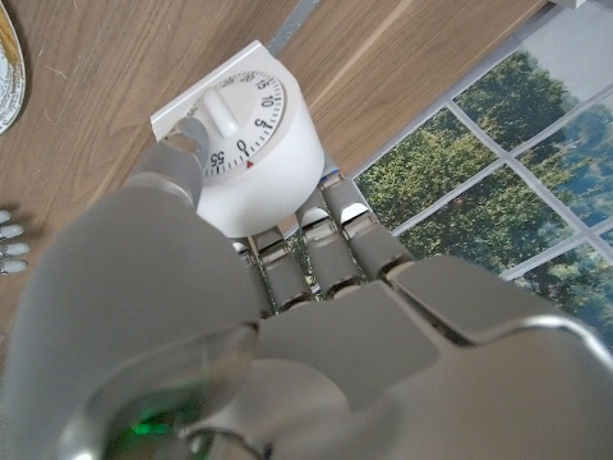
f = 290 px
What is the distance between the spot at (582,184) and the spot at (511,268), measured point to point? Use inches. 5.0 in
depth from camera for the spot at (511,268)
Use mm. 415 mm
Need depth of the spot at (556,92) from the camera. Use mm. 449 mm
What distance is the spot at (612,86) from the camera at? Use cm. 42.2 cm
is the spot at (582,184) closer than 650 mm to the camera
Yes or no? yes
